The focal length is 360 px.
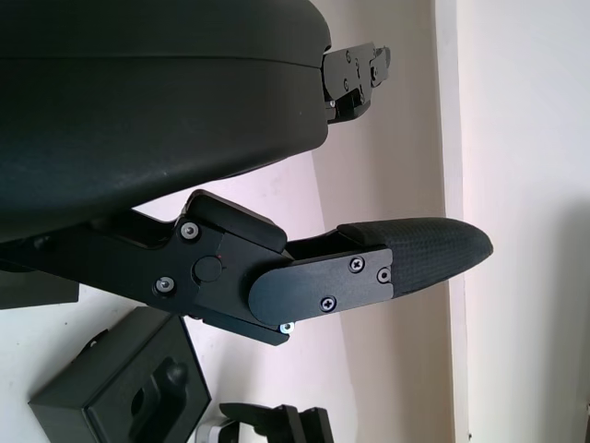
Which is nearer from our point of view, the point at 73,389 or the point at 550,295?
the point at 73,389

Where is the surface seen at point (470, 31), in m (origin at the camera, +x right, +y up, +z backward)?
(0.192, 0.202, -0.389)

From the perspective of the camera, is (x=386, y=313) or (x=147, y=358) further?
(x=386, y=313)

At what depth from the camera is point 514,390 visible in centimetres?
54.7

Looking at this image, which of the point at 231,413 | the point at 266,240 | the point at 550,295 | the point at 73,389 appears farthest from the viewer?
the point at 550,295

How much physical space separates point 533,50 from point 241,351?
17.04 inches

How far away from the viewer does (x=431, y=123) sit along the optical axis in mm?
433

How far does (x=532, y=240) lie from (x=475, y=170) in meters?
0.117

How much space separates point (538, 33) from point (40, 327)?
49.2cm

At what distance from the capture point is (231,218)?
78 mm

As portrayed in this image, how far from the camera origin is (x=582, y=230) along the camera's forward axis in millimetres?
428

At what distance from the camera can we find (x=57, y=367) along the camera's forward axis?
18.6 centimetres

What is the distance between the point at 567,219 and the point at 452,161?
157 millimetres

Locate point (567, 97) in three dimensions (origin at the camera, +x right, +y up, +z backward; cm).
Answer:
(29.2, 12.9, -38.3)

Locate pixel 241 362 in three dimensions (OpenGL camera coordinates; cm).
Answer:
(-5.1, -14.1, -35.3)

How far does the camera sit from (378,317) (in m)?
0.577

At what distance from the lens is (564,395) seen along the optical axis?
1.714 ft

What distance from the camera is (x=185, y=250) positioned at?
0.245 feet

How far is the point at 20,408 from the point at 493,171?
0.479m

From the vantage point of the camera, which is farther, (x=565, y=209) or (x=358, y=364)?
(x=358, y=364)

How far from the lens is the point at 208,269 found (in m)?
0.076

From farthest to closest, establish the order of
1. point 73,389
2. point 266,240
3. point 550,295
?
point 550,295
point 73,389
point 266,240

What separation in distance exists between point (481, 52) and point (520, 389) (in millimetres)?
487
